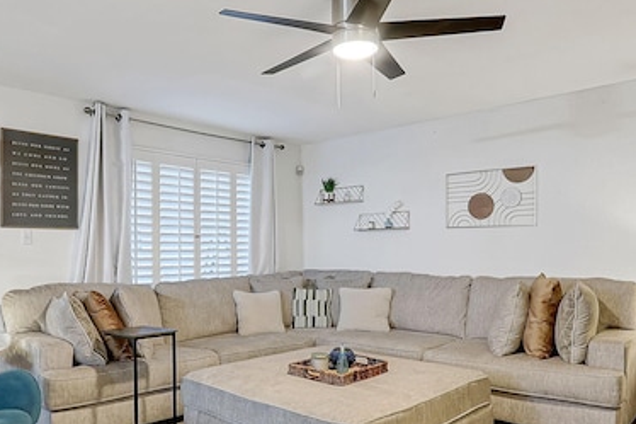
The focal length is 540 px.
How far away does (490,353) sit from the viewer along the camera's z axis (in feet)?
13.1

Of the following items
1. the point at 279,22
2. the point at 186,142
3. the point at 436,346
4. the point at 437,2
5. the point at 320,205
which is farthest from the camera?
the point at 320,205

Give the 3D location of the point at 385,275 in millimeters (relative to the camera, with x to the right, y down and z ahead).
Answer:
(662, 643, 5454)

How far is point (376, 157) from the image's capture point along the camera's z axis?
237 inches

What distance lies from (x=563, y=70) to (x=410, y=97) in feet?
3.83

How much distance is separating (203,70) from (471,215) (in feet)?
9.38

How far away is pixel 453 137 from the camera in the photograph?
5445 mm

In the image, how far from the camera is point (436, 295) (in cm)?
493

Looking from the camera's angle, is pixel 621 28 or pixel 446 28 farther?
pixel 621 28

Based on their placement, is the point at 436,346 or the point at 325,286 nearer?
the point at 436,346

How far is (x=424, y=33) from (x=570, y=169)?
2723 millimetres

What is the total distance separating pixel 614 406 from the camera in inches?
132

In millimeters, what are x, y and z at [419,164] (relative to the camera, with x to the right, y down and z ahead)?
(1021, -474, 5680)

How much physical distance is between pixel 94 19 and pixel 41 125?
5.64ft

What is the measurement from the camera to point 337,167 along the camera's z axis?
6.38 metres

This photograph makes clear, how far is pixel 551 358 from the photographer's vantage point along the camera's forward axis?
12.4 feet

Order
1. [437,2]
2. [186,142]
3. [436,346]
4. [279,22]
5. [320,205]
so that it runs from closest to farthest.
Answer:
[279,22] → [437,2] → [436,346] → [186,142] → [320,205]

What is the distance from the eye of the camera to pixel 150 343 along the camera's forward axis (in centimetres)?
369

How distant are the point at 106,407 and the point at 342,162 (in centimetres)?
389

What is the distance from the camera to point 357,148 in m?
6.20

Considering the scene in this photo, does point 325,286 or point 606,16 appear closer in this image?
point 606,16

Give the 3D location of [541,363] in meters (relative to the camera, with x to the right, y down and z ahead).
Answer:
(1.49, 1.02, 3.67)

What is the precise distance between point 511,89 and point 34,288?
13.3ft
